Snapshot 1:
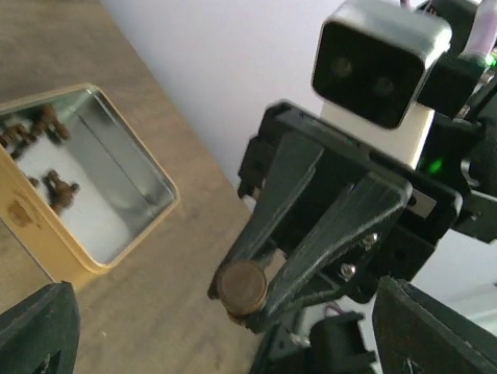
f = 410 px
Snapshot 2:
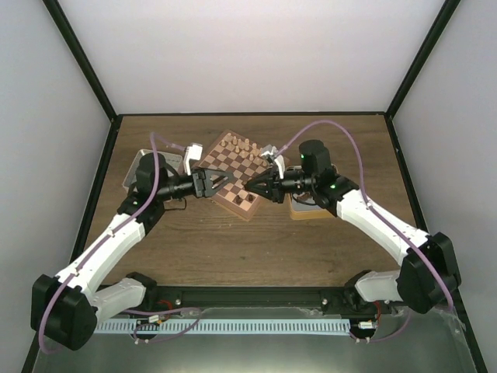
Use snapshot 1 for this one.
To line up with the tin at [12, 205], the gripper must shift left.
